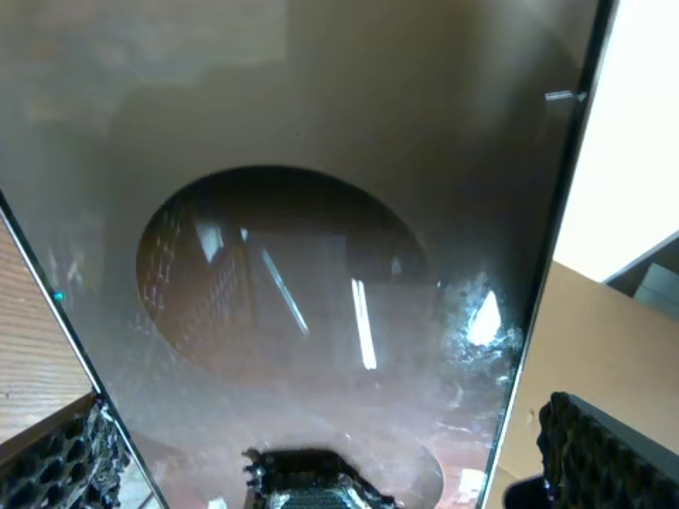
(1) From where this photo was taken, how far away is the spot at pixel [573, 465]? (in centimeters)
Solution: 8.3 cm
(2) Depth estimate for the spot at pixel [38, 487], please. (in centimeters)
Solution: 6.6 cm
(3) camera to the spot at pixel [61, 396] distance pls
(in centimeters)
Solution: 29.9 cm
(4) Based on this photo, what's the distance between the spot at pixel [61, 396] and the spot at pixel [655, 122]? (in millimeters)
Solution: 587 mm
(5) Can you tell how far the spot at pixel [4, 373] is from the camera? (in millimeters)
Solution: 251 mm
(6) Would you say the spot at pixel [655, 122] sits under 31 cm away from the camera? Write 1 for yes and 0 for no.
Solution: 0
